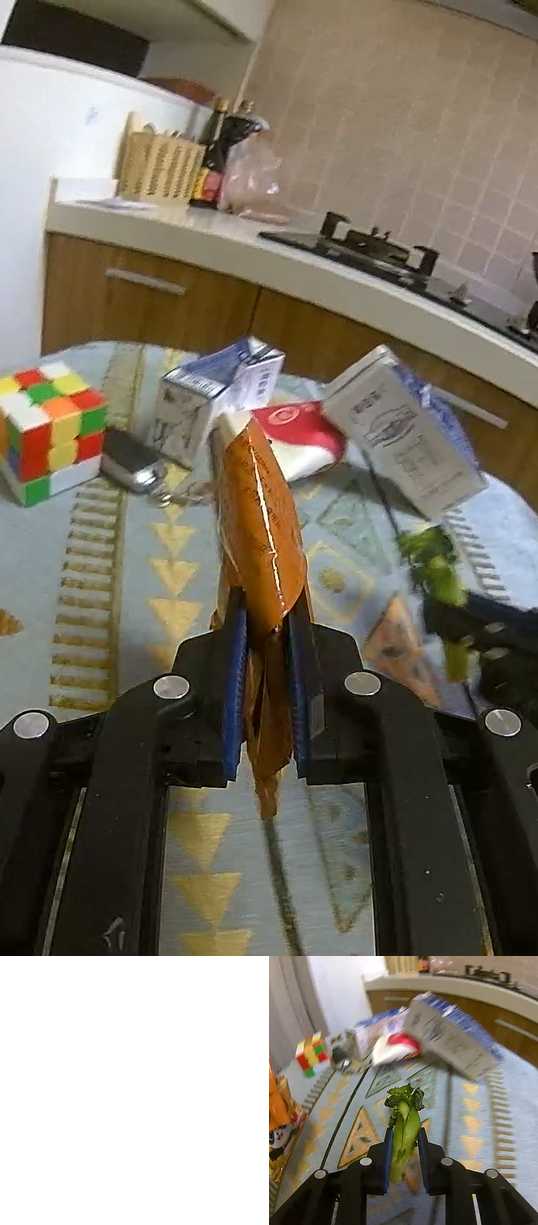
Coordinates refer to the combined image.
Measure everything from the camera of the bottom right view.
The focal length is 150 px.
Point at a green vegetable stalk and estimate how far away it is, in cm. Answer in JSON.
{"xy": [405, 1129], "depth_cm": 11.7}
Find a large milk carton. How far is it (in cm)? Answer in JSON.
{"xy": [450, 1041], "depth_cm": 17.1}
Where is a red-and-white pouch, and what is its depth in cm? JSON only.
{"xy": [397, 1051], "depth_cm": 20.0}
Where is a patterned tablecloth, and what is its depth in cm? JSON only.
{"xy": [492, 1109], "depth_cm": 17.0}
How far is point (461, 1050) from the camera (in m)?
0.172
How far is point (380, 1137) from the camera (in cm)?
16.3
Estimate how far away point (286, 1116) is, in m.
0.094
